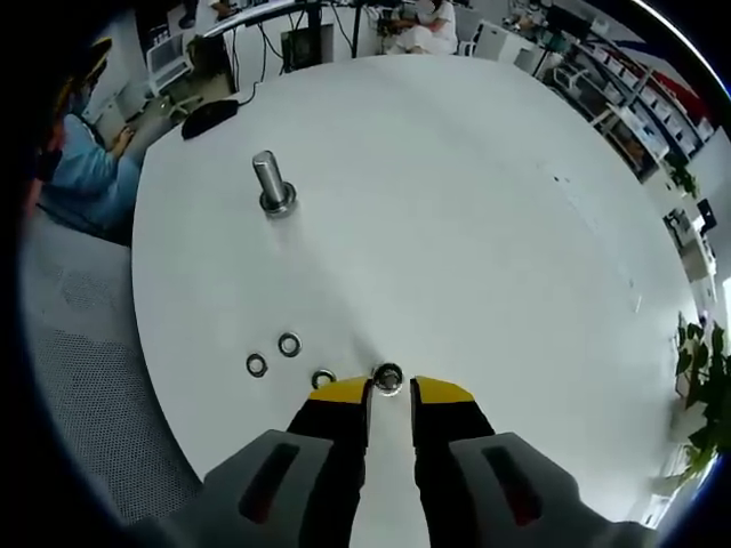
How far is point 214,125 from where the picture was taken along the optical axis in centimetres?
26.9

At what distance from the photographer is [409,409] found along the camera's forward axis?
16.6cm

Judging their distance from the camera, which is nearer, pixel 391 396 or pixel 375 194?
pixel 391 396

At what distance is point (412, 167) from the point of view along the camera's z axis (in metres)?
0.26

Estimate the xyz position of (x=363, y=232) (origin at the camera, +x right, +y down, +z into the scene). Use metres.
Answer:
(-0.018, -0.036, 0.217)

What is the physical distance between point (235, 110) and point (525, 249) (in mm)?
472

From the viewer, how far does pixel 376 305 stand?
19.3 centimetres

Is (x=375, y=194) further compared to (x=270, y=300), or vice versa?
(x=375, y=194)

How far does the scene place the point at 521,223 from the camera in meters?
0.24

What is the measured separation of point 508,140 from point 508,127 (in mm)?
54

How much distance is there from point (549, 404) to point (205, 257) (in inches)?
14.63

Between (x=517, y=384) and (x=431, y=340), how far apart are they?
0.313 ft

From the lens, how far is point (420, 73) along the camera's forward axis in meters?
0.38

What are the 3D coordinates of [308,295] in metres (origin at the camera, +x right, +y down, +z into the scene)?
(-0.061, 0.019, 0.190)

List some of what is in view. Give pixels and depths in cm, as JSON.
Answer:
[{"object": "upright threaded stud", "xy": [268, 180], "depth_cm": 17.6}, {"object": "white table", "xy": [480, 206], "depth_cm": 24.4}]

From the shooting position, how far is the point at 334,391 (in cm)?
9.3

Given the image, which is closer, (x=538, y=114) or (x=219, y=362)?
(x=219, y=362)

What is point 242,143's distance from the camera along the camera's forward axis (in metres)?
0.25
